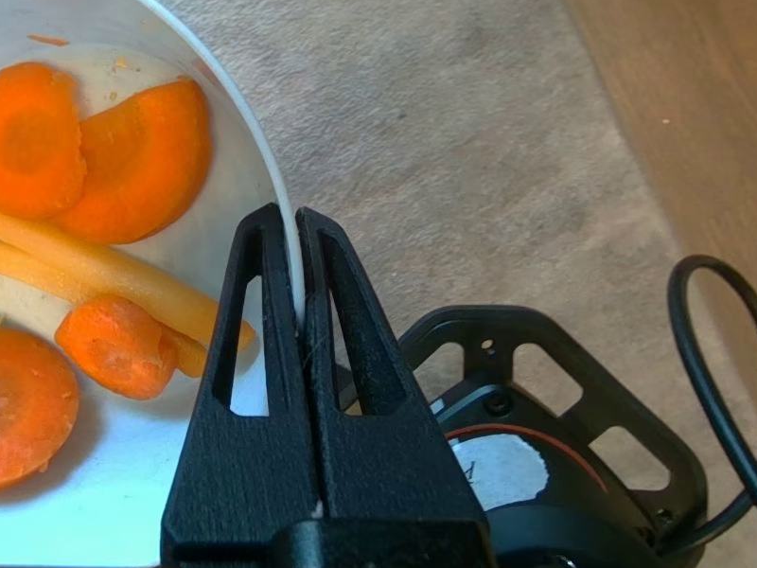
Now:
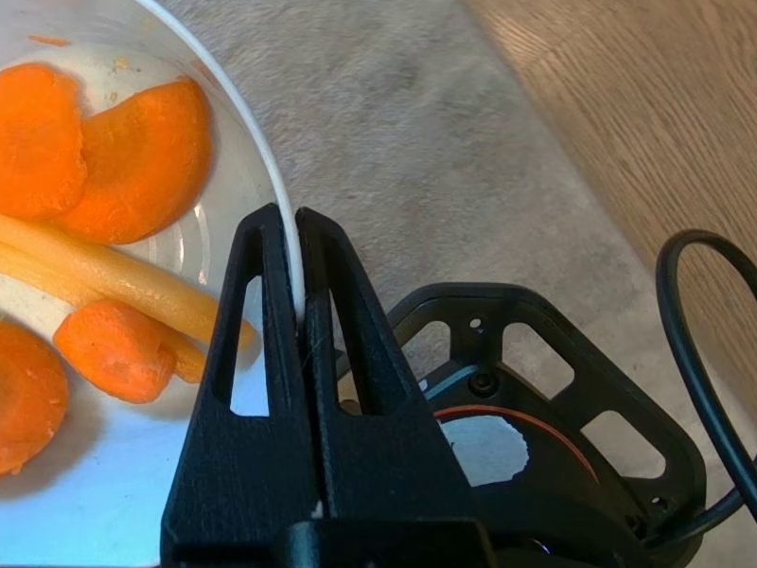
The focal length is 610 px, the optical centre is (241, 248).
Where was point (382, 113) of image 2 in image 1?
[543, 250]
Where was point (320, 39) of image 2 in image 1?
[497, 172]
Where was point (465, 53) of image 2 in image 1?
[632, 206]
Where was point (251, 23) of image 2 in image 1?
[433, 146]
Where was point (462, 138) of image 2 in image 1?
[614, 284]
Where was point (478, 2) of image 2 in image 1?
[654, 160]
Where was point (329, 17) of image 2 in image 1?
[510, 153]
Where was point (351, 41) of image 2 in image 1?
[527, 178]
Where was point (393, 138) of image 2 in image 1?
[549, 275]
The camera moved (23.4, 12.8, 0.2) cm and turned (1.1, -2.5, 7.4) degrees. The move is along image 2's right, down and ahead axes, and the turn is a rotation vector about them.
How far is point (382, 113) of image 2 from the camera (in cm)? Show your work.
In image 1: (543, 250)
Lens distortion: small
With the camera's turn undone = (543, 250) rotated by (-1.1, 2.5, -7.4) degrees = (575, 220)
Shift in x = 575 − 382 = 193 px
Pixels from centre = 575 − 241 = 334 px
Depth = (focal length × move right − pixels from centre × move ahead) ÷ shift = (610 × 23.4 − 334 × 0.2) ÷ 193 = (14274 − 66.8) ÷ 193 = 14207.2 ÷ 193 = 73.6 cm
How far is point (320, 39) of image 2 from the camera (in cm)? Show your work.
In image 1: (497, 172)
Lens distortion: small
With the camera's turn undone = (497, 172) rotated by (-1.1, 2.5, -7.4) degrees = (517, 148)
Shift in x = 517 − 320 = 197 px
Pixels from centre = 517 − 241 = 276 px
Depth = (focal length × move right − pixels from centre × move ahead) ÷ shift = (610 × 23.4 − 276 × 0.2) ÷ 197 = (14274 − 55.2) ÷ 197 = 14218.8 ÷ 197 = 72.2 cm
